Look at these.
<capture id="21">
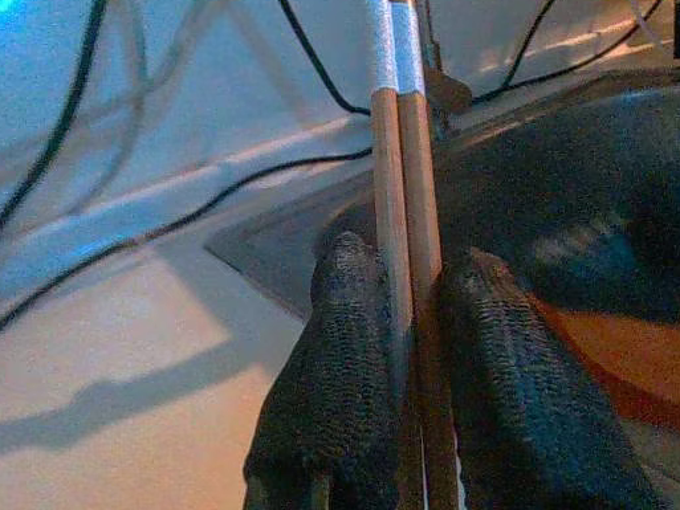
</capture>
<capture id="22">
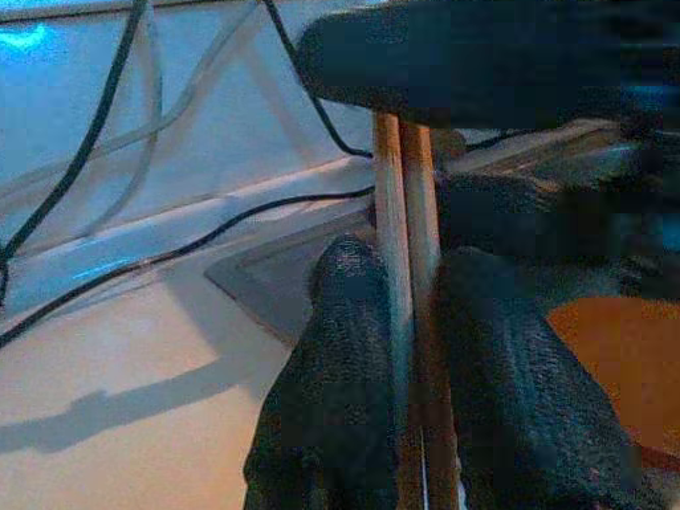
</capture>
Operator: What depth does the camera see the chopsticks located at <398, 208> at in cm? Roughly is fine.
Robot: 10
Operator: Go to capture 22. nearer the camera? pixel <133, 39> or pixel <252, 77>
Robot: pixel <133, 39>
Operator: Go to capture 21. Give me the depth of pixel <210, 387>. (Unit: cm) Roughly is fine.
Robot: 24
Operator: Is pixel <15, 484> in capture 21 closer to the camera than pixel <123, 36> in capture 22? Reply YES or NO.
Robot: YES
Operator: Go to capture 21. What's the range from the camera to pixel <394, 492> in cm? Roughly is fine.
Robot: 6
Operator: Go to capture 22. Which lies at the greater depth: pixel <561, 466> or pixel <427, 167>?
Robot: pixel <427, 167>
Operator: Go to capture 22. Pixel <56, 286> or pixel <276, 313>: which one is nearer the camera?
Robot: pixel <276, 313>
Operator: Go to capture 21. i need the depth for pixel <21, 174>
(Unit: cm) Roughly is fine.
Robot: 37
